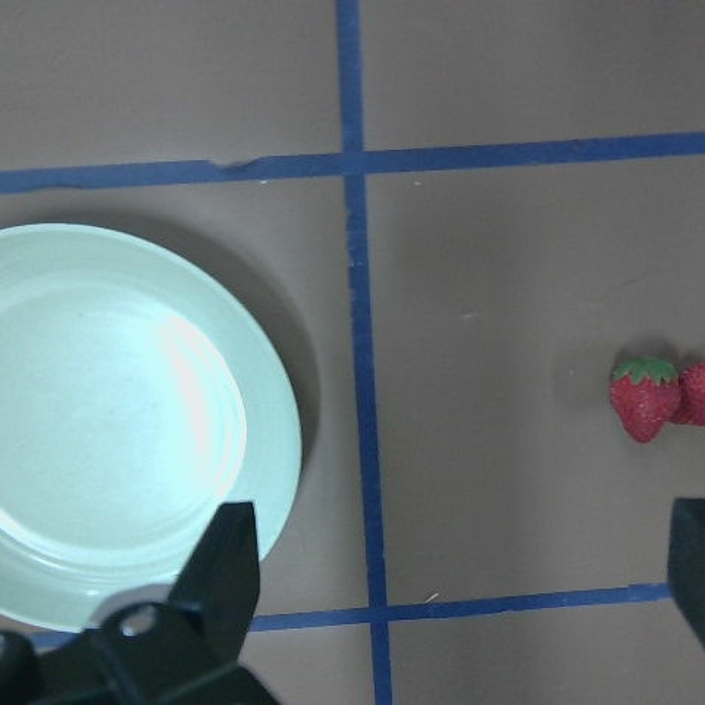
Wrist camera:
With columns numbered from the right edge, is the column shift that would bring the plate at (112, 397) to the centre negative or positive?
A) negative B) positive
A
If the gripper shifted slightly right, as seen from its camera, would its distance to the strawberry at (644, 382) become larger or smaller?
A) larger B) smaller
B
